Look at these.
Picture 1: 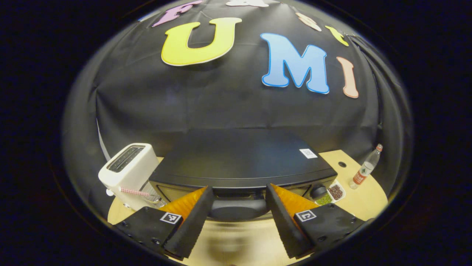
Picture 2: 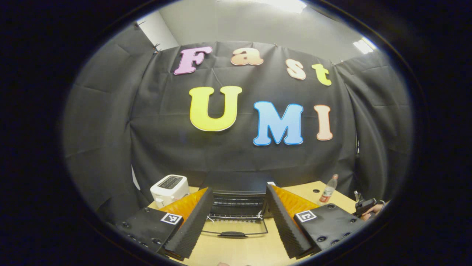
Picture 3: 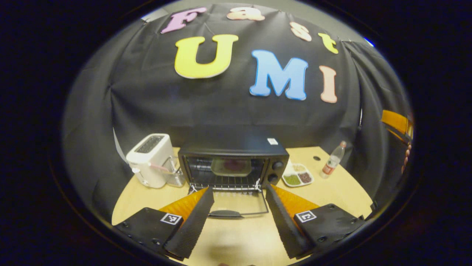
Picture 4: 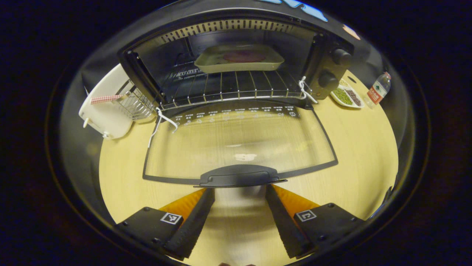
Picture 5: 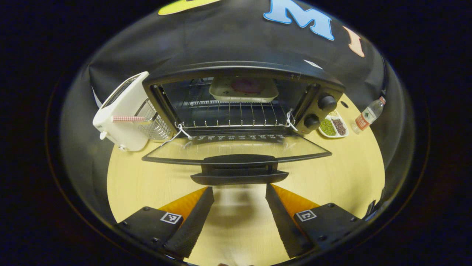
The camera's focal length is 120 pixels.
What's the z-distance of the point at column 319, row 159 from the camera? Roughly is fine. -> 0.24 m
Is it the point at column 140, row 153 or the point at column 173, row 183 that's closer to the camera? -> the point at column 173, row 183
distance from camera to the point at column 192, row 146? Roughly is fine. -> 0.26 m
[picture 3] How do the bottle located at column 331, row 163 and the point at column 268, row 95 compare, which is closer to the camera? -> the bottle located at column 331, row 163
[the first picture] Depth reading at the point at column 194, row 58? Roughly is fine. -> 0.32 m
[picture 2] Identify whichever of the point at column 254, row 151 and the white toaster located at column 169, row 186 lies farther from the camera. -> the point at column 254, row 151
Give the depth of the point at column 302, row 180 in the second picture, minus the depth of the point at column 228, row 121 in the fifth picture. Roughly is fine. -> 0.46 m
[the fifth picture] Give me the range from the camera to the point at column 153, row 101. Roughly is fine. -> 0.16 m
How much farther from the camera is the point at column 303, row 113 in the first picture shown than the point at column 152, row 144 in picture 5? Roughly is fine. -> 0.16 m
